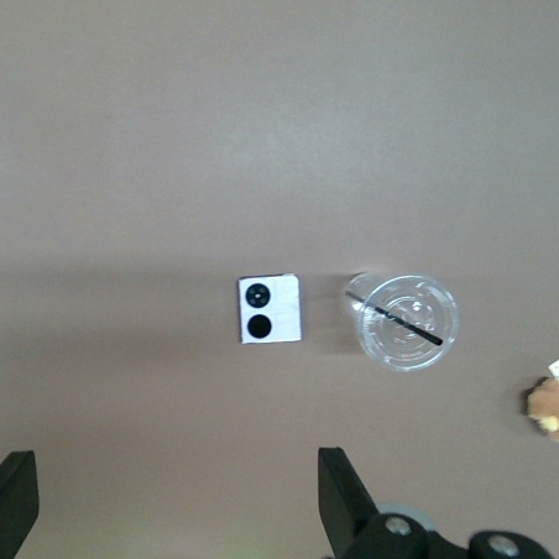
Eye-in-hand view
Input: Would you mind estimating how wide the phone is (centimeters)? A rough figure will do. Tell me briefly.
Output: Side to side, the width of the phone is about 7 centimeters.
